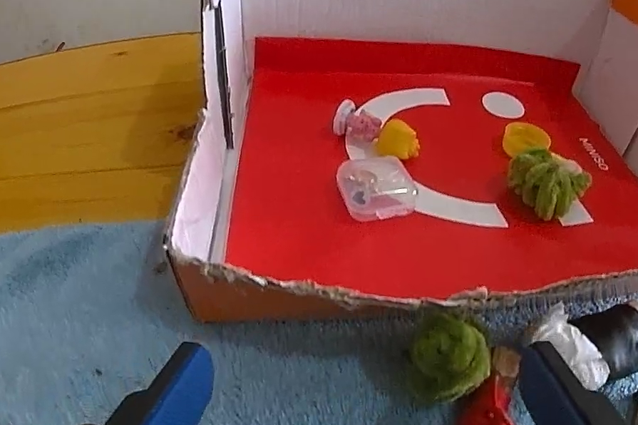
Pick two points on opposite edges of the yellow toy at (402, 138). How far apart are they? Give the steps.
True size ≈ 2.3 cm
Opposite edges: (377, 134), (419, 142)
Size in pixels = √((419 − 377)² + (142 − 134)²) = 43 px
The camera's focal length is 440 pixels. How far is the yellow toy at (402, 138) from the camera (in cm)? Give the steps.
Depth = focal length × true size ÷ size in pixels = 440 × 2.3 ÷ 43 = 23.5 cm
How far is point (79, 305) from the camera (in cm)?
16.1
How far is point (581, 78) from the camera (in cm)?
32.0
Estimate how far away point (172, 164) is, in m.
0.235
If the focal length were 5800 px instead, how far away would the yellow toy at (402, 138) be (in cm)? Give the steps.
Depth = focal length × true size ÷ size in pixels = 5800 × 2.3 ÷ 43 = 310.2 cm
